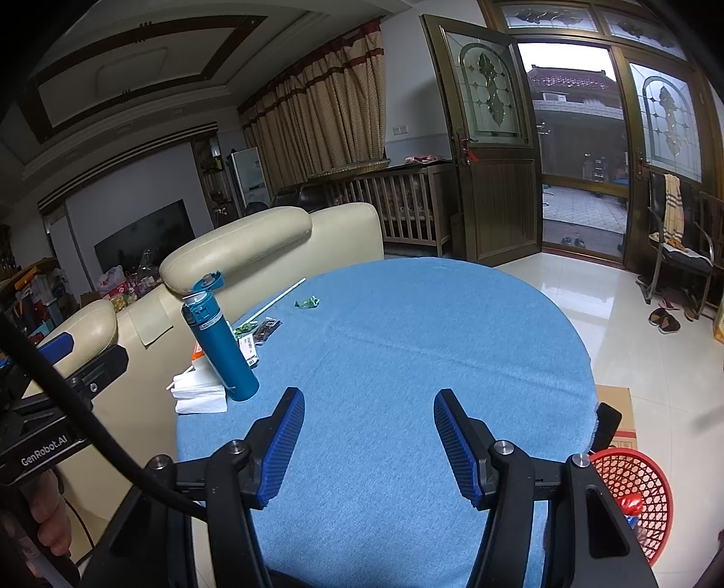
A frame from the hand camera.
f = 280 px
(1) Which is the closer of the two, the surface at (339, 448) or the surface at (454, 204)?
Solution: the surface at (339, 448)
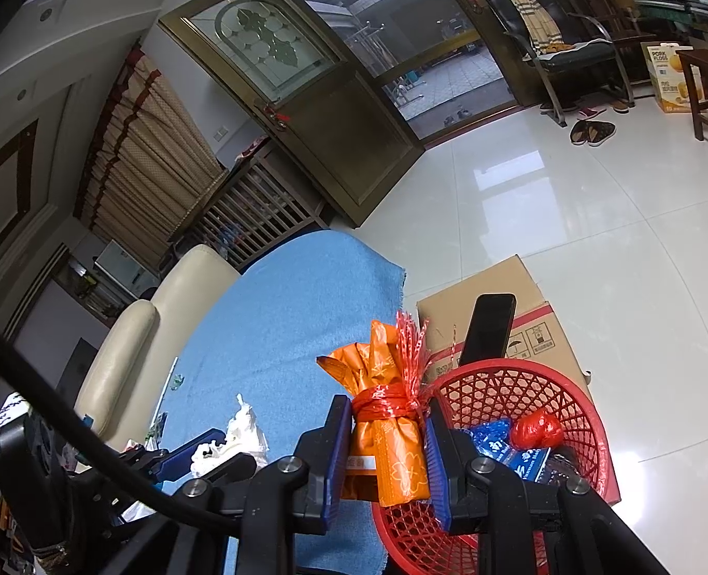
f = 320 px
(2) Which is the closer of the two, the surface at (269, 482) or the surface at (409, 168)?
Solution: the surface at (269, 482)
